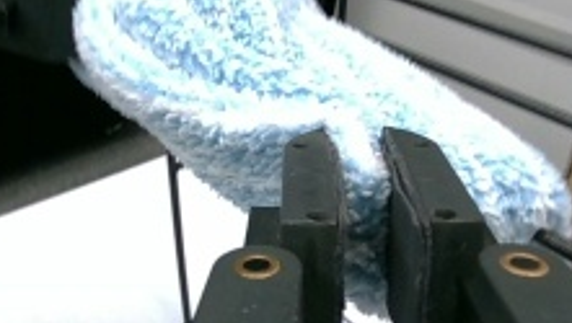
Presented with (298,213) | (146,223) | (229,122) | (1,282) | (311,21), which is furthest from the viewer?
(146,223)

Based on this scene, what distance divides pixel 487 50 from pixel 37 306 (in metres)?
1.325

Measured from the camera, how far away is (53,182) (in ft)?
5.262

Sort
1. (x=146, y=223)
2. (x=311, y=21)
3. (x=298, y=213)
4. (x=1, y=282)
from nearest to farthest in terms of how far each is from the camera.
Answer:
1. (x=298, y=213)
2. (x=311, y=21)
3. (x=1, y=282)
4. (x=146, y=223)

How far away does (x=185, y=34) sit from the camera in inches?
5.55

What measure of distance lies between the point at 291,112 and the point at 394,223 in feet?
0.127

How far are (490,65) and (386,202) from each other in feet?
4.932

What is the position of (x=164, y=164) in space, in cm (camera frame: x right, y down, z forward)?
(-12.8, 0.2, 60.2)

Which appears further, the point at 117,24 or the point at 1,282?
the point at 1,282

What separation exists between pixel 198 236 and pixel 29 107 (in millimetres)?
1207

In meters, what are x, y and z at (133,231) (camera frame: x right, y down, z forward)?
(-0.137, 0.062, 0.514)

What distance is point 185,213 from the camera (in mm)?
537

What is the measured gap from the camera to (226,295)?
6.4 centimetres

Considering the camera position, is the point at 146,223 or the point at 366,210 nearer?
the point at 366,210

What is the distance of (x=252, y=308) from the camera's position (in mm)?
61

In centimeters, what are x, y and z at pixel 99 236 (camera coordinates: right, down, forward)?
(-16.5, 6.6, 50.9)

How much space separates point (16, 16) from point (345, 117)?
0.104 m

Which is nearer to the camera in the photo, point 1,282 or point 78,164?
point 1,282

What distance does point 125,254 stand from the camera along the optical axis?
1.612ft

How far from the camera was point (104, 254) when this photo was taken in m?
0.489

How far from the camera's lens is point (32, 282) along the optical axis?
0.463 m

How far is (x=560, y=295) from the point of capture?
6.2 cm

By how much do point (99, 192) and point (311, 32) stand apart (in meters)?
0.462
